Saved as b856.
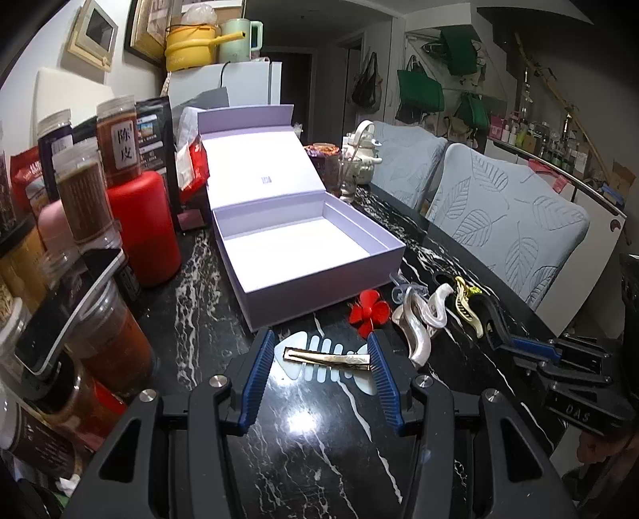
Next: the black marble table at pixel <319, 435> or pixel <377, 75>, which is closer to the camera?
The black marble table at pixel <319, 435>.
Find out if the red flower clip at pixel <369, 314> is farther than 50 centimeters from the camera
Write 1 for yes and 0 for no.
0
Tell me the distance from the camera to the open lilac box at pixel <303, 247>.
~39.9 centimeters.
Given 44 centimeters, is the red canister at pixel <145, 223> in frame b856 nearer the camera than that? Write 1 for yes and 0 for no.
1
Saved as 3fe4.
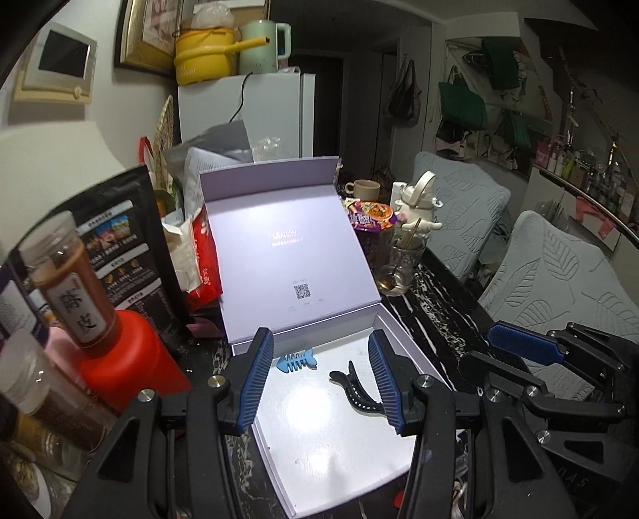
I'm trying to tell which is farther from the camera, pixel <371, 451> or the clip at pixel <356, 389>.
The clip at pixel <356, 389>.
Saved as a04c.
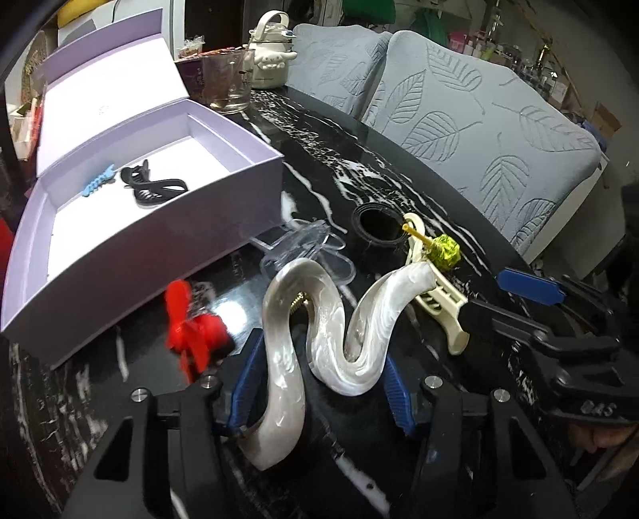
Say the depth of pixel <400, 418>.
~7.2 centimeters.
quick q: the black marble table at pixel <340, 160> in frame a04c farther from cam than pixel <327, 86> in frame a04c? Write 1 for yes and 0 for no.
0
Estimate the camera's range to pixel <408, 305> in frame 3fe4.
~43.3 centimeters.
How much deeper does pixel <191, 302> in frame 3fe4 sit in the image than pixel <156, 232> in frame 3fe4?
~7.7 centimeters.
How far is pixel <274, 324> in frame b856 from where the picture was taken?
~27.2 centimeters.
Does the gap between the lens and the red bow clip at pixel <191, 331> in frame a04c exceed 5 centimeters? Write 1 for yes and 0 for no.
1
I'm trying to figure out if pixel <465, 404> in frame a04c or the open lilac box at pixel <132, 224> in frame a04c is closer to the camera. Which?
Pixel <465, 404> in frame a04c.
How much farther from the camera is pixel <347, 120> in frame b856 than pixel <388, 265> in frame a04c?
254.4 centimeters.
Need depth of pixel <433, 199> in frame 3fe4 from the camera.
~49.4 centimeters.
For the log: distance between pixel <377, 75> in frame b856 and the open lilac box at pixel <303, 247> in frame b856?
~227.5 centimeters.
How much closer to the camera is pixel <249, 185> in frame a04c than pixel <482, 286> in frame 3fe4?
127.9 centimeters.
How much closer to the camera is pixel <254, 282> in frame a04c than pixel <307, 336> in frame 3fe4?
18.0 centimeters.
